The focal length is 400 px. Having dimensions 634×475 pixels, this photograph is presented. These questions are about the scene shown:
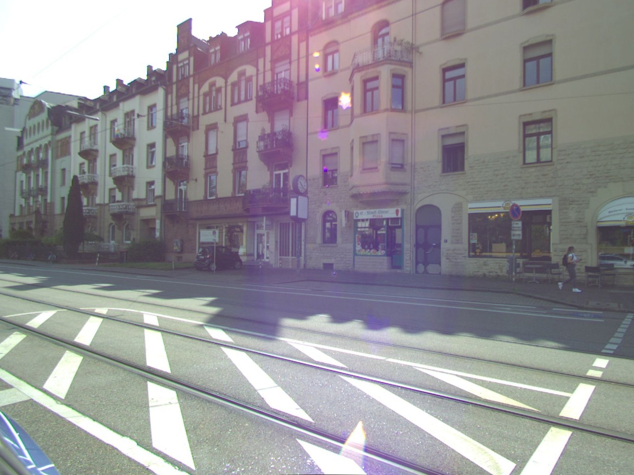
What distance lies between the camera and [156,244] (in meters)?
34.5

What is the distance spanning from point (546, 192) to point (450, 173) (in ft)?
21.0

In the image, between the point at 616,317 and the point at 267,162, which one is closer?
the point at 616,317

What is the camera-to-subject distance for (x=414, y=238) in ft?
68.5

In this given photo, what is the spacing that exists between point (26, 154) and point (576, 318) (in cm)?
6769

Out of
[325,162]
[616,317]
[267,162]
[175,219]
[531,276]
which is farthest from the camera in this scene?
[175,219]

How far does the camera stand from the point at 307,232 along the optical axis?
25.2 meters

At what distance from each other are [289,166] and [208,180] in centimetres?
897

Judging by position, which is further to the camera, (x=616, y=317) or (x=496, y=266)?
(x=496, y=266)

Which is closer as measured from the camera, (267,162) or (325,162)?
(325,162)

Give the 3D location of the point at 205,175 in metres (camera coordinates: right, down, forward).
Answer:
(-8.94, -4.87, 32.04)

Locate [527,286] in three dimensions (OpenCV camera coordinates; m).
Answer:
(8.48, 1.92, 15.68)

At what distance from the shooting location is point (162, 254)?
35.1 m

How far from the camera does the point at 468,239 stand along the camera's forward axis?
19.1 meters

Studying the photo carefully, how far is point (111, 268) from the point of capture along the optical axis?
2879 cm

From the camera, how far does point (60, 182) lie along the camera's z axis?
4990 cm

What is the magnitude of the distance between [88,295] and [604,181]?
19.5 m

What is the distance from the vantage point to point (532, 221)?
18179 mm

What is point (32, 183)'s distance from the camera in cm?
5454

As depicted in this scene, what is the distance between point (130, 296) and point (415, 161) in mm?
15100

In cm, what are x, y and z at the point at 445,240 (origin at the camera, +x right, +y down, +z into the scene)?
(644, 15, 1970)

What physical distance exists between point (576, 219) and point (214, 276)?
1825cm

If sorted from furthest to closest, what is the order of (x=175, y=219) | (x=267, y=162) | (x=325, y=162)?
1. (x=175, y=219)
2. (x=267, y=162)
3. (x=325, y=162)
